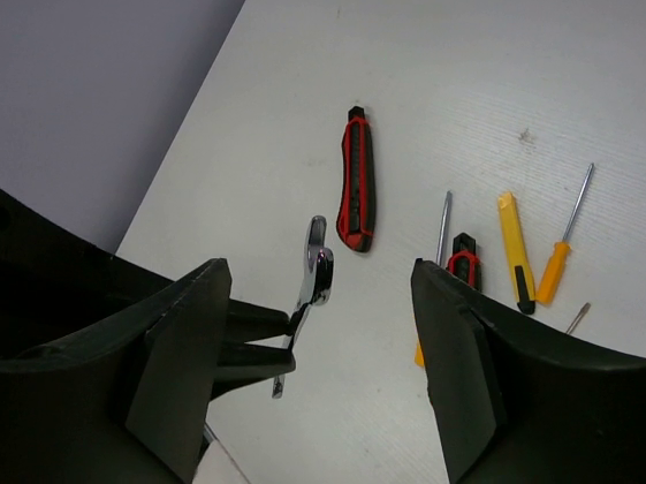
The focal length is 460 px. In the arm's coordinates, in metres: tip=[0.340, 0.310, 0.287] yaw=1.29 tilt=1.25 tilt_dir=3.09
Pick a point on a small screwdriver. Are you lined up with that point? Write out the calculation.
Small screwdriver: pixel (554, 270)
Spot straight below the gripper: (513, 321)
Gap right in the image: about 0.036 m
Gap up in the image: about 0.036 m
Image right, in the arm's axes = (cos(yaw), sin(yaw)) = (cos(1.29), sin(1.29)) = (0.277, 0.961)
Image up, in the arm's axes = (-sin(yaw), cos(yaw)) = (-0.961, 0.277)
Move = gap right * image right + gap up * image up = 0.036 * (0.277, 0.961) + 0.036 * (-0.961, 0.277) = (-0.025, 0.045) m
Goal = tip + move = (0.340, 0.310) + (-0.025, 0.045) = (0.315, 0.355) m
Distance to move = sqrt((-0.025)^2 + 0.045^2) = 0.051 m
Lined up (within 0.02 m)? 0.051 >= 0.02, so no
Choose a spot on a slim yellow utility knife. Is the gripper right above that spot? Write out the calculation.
Slim yellow utility knife: pixel (523, 282)
Spot straight below the gripper: (513, 321)
Gap right in the image: about 0.013 m
Gap up in the image: about 0.029 m
Image right, in the arm's axes = (cos(yaw), sin(yaw)) = (cos(1.29), sin(1.29)) = (0.277, 0.961)
Image up, in the arm's axes = (-sin(yaw), cos(yaw)) = (-0.961, 0.277)
Move = gap right * image right + gap up * image up = 0.013 * (0.277, 0.961) + 0.029 * (-0.961, 0.277) = (-0.024, 0.021) m
Goal = tip + move = (0.340, 0.310) + (-0.024, 0.021) = (0.316, 0.331) m
Distance to move = sqrt((-0.024)^2 + 0.021^2) = 0.032 m
Lined up (within 0.02 m)? 0.032 >= 0.02, so no
